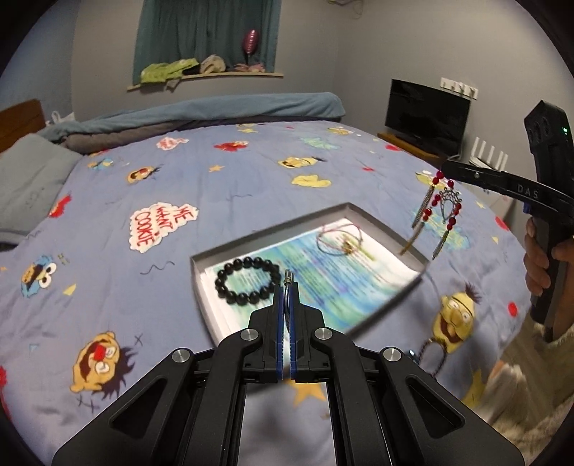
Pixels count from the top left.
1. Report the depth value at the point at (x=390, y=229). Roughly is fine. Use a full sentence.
In this image, the depth of the point at (x=390, y=229) is roughly 13 inches.
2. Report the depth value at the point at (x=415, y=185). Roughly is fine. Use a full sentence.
In this image, the depth of the point at (x=415, y=185) is roughly 23 inches.
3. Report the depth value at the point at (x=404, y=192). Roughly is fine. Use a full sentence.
In this image, the depth of the point at (x=404, y=192) is roughly 21 inches.
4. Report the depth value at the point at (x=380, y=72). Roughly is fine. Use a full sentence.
In this image, the depth of the point at (x=380, y=72) is roughly 61 inches.
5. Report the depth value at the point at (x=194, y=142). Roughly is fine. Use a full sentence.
In this image, the depth of the point at (x=194, y=142) is roughly 31 inches.
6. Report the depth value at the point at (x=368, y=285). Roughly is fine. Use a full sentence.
In this image, the depth of the point at (x=368, y=285) is roughly 12 inches.
